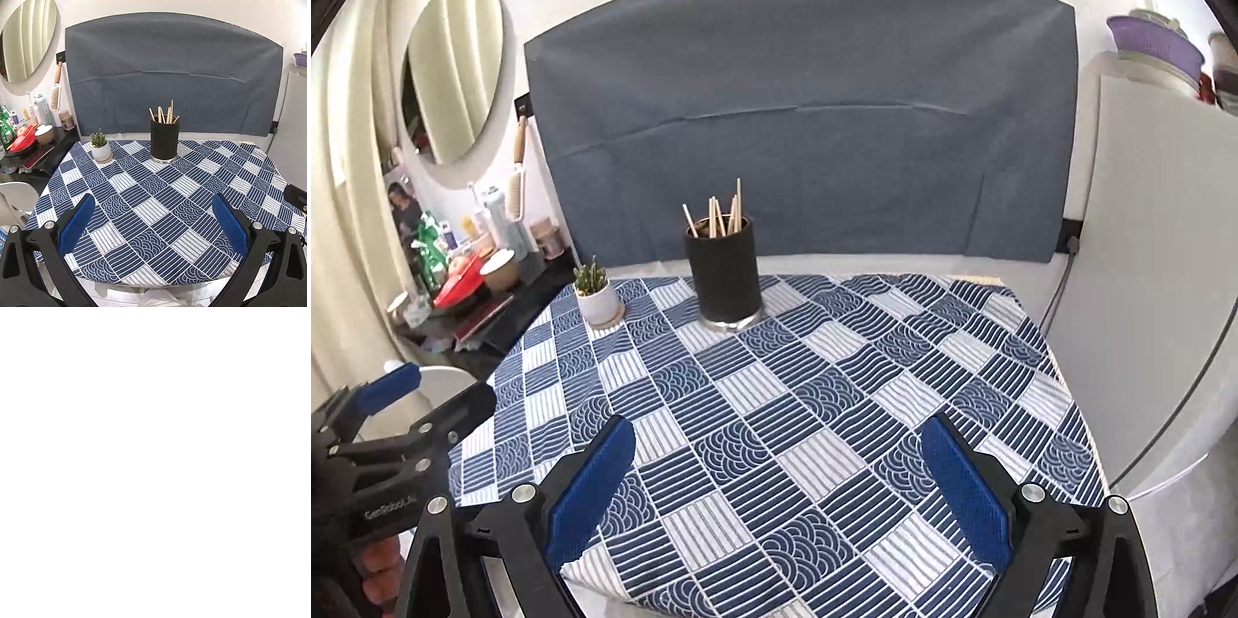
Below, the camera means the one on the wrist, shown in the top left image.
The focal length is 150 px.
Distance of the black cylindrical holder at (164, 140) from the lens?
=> 513 mm.
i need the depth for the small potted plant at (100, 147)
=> 522 mm.
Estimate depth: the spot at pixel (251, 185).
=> 447 mm.
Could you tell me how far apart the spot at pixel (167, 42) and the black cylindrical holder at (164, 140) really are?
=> 432 mm.
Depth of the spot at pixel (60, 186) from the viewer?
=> 449 mm.
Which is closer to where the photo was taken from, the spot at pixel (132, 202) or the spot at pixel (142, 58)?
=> The spot at pixel (132, 202).
